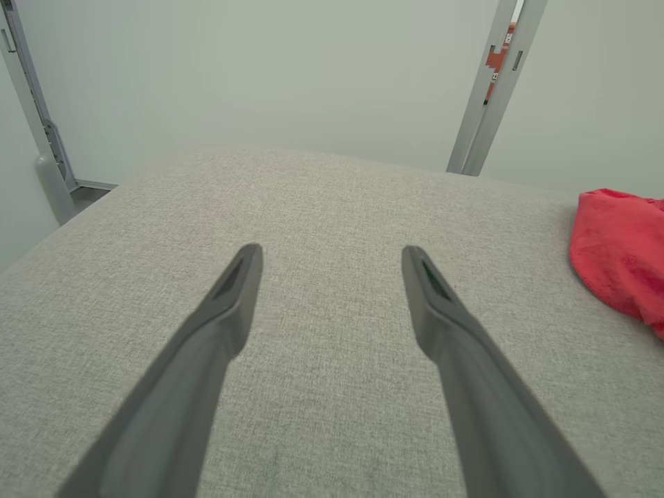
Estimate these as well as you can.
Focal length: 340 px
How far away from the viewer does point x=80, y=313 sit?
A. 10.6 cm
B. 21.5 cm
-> B.
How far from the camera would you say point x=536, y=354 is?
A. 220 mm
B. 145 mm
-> A.
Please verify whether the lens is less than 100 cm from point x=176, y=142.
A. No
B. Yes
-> B.
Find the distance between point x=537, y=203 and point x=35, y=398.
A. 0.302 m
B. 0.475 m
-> B.
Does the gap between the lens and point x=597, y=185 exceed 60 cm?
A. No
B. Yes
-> B.
